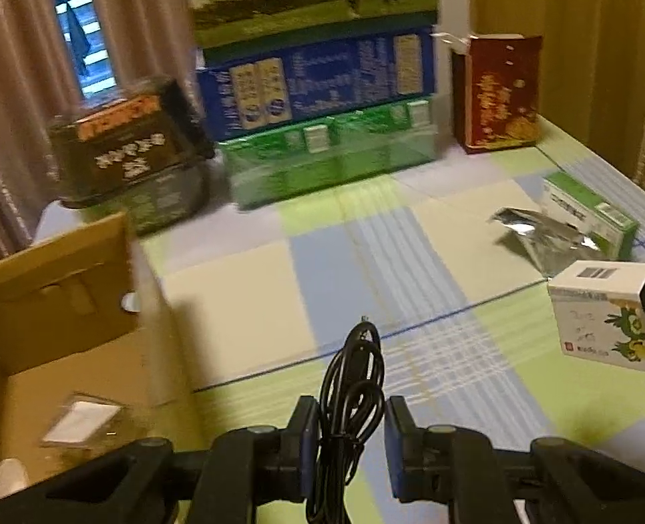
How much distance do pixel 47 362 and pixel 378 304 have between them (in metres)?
0.344

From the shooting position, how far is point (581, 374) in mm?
362

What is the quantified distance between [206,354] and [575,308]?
13.17 inches

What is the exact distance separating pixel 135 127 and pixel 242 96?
126 millimetres

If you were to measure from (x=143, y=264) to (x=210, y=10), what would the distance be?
27.5 centimetres

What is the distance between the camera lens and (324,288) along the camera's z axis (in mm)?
489

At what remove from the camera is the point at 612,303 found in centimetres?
17.8

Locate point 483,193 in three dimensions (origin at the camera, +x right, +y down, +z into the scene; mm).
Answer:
(191, -83, 574)

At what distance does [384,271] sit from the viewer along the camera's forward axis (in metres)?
0.495

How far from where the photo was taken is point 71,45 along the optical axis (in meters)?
1.293

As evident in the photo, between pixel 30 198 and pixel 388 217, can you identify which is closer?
pixel 388 217

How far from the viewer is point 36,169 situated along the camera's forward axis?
1.453 metres

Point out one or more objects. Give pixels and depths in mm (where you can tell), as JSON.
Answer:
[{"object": "table", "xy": [245, 316], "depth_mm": 474}, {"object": "small clear packet", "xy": [81, 426]}, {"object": "box", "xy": [605, 323], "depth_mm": 186}, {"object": "coiled black audio cable", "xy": [350, 396]}]

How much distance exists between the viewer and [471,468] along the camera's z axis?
8.2cm

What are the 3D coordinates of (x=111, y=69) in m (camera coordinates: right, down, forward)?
(-0.658, -0.599, 1.366)

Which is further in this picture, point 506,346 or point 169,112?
point 169,112

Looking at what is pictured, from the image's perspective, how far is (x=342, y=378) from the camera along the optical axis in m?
0.154

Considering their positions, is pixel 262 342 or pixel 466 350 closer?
pixel 466 350
